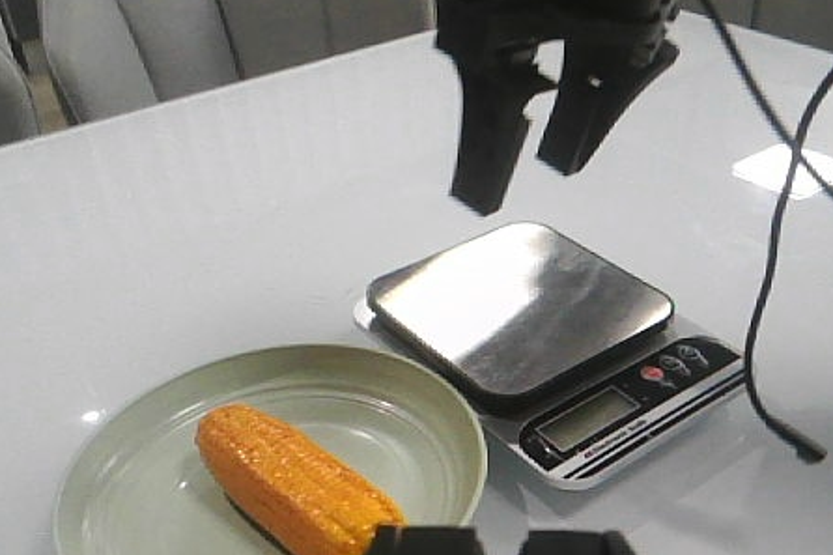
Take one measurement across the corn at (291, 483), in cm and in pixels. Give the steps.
True span ≈ 4.3 cm
Opposite edges: (258, 523), (321, 449)
Apparent span = √((321 - 258)² + (523 - 449)²) = 97 px
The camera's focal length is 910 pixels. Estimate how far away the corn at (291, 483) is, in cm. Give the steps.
Depth = focal length · true span / apparent span = 910 · 4.3 / 97 = 40.3 cm
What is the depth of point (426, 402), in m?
0.482
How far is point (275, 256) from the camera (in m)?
0.657
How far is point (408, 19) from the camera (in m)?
1.215
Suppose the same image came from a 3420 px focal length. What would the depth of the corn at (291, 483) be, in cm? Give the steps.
Depth = focal length · true span / apparent span = 3420 · 4.3 / 97 = 151.6 cm
